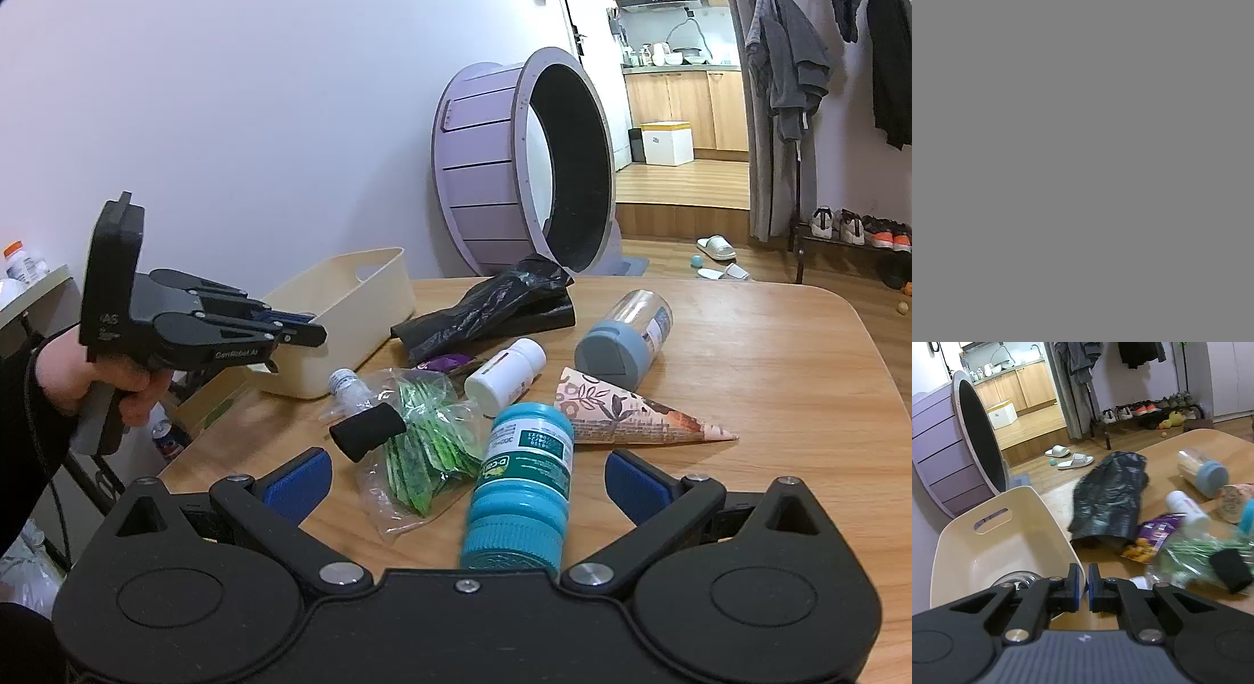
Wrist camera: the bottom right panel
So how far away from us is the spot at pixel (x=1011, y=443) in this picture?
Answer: approx. 1966 millimeters
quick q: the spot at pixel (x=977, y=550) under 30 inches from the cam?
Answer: yes
